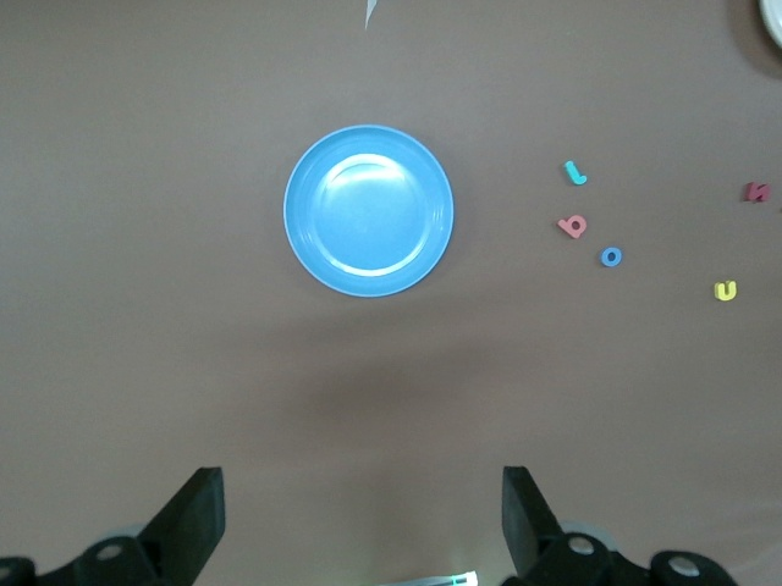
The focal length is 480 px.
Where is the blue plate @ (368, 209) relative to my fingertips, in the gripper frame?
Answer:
Left 2.2 cm / up 13.3 cm / forward 41.9 cm
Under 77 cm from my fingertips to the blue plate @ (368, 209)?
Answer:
Yes
